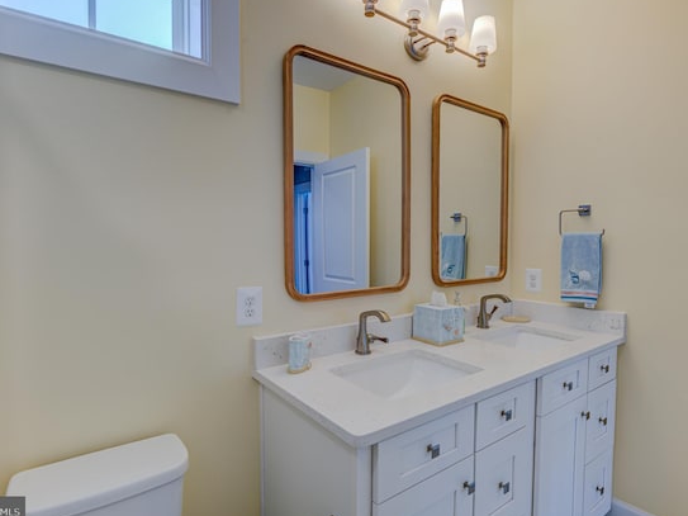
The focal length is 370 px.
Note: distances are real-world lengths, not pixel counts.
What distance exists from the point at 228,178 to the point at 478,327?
129 centimetres

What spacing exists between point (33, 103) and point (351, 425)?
1.06m

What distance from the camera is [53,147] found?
2.95ft

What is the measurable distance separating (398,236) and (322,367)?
25.1 inches

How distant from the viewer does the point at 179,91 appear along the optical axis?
3.44 feet

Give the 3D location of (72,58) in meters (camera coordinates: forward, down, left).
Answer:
(0.90, -0.49, 0.66)

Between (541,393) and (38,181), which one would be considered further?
(541,393)

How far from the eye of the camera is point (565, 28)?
1.76m

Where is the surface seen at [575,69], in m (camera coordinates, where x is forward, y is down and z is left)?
(1.73, -0.89, -1.09)

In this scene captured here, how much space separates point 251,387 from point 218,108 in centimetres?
88

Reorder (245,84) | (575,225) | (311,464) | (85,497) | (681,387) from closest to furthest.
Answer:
1. (85,497)
2. (311,464)
3. (245,84)
4. (681,387)
5. (575,225)

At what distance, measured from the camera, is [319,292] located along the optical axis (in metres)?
1.34

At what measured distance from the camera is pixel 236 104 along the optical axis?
1146 mm

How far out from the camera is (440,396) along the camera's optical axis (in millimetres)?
975

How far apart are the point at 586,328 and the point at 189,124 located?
1.84 metres

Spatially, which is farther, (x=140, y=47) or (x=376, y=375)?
(x=376, y=375)

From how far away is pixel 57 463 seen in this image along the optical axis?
902 mm

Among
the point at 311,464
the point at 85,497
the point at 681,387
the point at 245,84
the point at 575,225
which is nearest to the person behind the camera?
the point at 85,497

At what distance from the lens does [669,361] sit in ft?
4.95

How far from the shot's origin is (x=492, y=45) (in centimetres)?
166

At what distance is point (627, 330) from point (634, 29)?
1283 mm

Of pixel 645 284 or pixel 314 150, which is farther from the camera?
pixel 645 284

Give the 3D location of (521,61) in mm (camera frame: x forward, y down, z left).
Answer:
(1942, -1036, -936)
